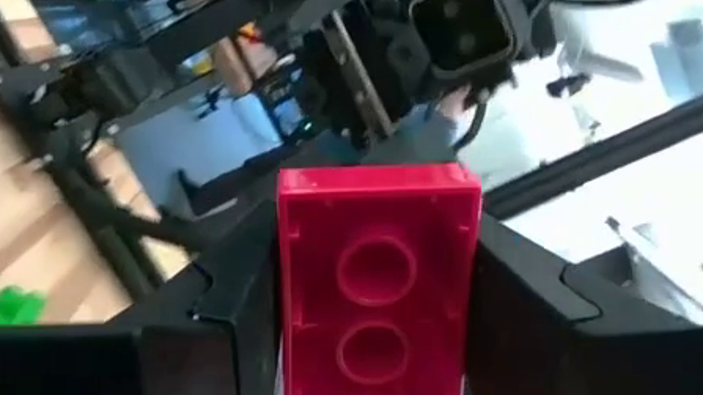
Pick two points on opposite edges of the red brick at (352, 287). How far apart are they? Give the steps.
Actual size ≈ 3.1 cm
Opposite edges: (280, 287), (469, 287)
Size in pixels = 469 - 280 = 189 px
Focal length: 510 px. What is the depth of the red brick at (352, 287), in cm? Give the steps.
Depth = focal length × actual size / size in pixels = 510 × 3.1 / 189 = 8.4 cm
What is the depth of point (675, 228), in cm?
325.9
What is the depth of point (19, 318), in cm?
46.9
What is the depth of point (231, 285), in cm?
6.7
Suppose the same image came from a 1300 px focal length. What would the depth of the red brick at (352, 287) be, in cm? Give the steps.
Depth = focal length × actual size / size in pixels = 1300 × 3.1 / 189 = 21.3 cm
